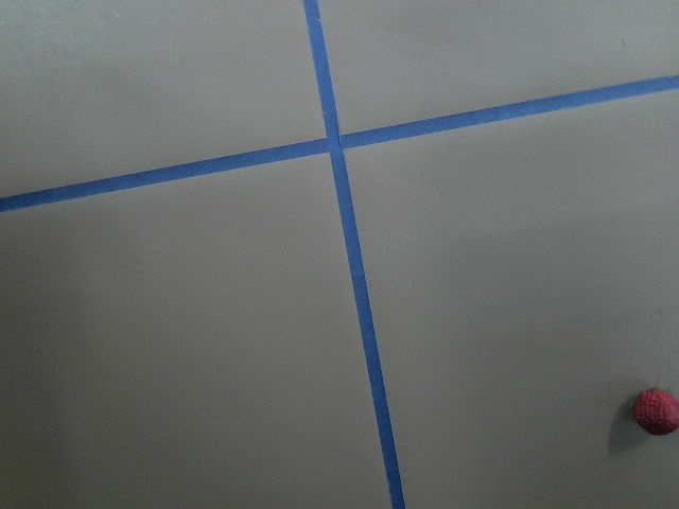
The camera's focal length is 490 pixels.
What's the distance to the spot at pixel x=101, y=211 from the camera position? 352 millimetres
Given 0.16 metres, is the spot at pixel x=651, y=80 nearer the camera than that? No
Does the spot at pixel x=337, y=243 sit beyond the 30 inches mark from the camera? No
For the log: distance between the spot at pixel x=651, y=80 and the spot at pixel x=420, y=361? 250 millimetres
